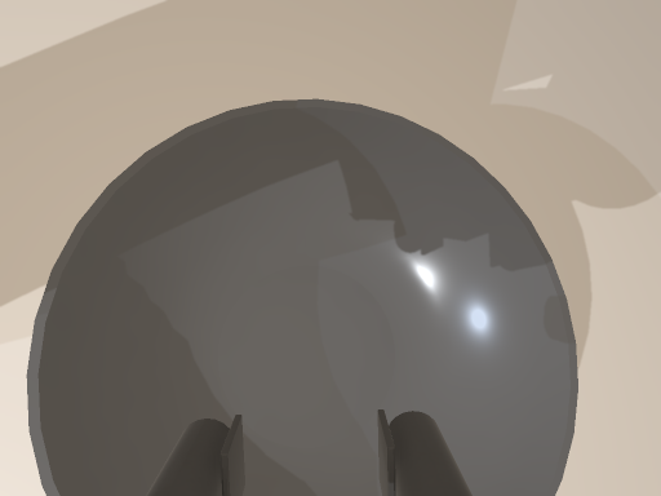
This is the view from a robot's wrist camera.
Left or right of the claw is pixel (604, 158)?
Right
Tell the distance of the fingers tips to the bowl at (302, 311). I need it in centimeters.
10.5 centimetres
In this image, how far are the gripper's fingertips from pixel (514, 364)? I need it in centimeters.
11.5 centimetres
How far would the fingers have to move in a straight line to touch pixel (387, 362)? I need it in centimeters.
11.0 centimetres
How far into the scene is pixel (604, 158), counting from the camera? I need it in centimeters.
25.1 centimetres
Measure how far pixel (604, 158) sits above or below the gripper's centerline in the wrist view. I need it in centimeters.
Up 6.8 centimetres
